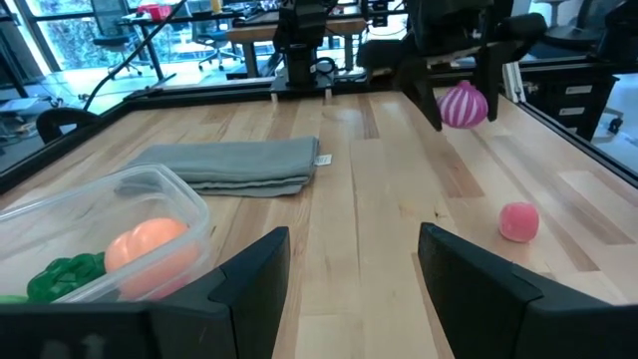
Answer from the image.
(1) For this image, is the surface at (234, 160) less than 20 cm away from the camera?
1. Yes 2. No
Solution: 2.
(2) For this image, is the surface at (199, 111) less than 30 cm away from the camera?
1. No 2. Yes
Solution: 1.
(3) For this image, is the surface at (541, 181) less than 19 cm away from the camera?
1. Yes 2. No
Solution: 2.
